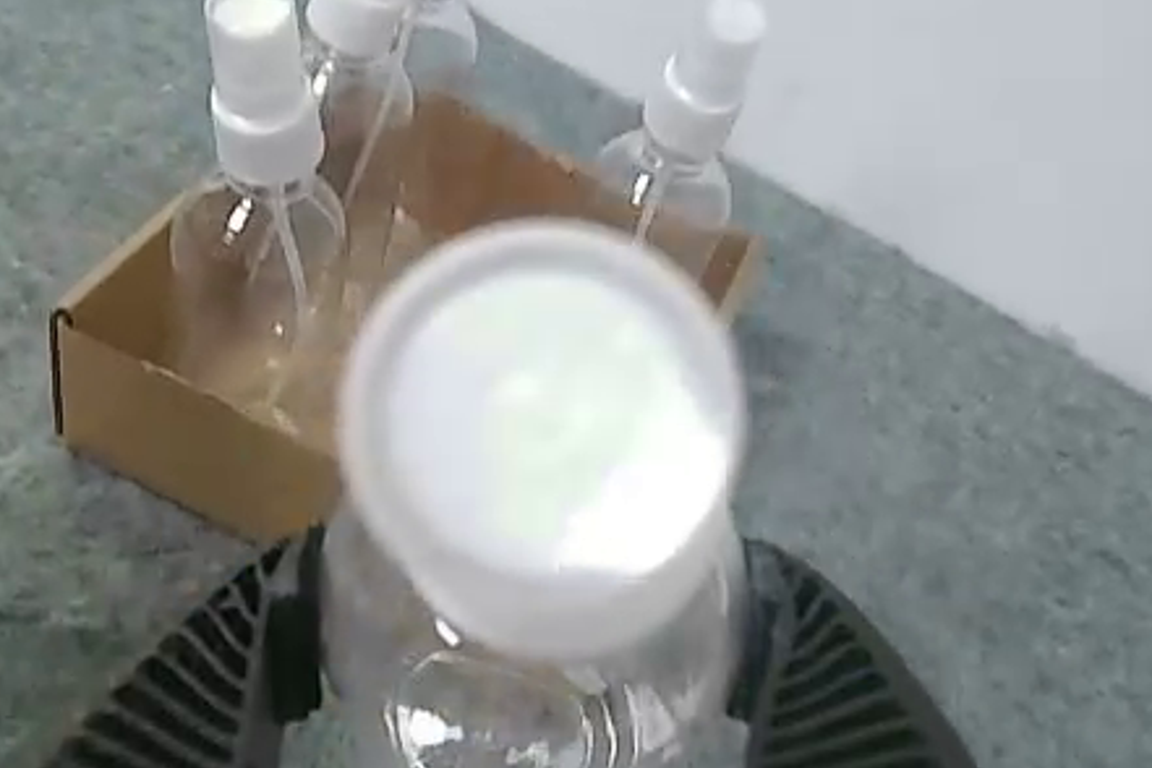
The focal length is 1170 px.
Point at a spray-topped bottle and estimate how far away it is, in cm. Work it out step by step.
Pixel: (257, 236)
Edge pixels: (184, 201), (338, 201)
Size in pixels = 338 − 184 = 154 px
Physical size ≈ 3.5 cm
Distance from the camera = focal length × physical size ÷ size in pixels = 1170 × 3.5 ÷ 154 = 26.6 cm
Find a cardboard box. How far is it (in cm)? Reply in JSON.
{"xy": [124, 408], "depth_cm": 29.0}
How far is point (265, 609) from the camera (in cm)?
11.1
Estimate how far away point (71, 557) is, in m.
0.29
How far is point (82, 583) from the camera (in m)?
0.29
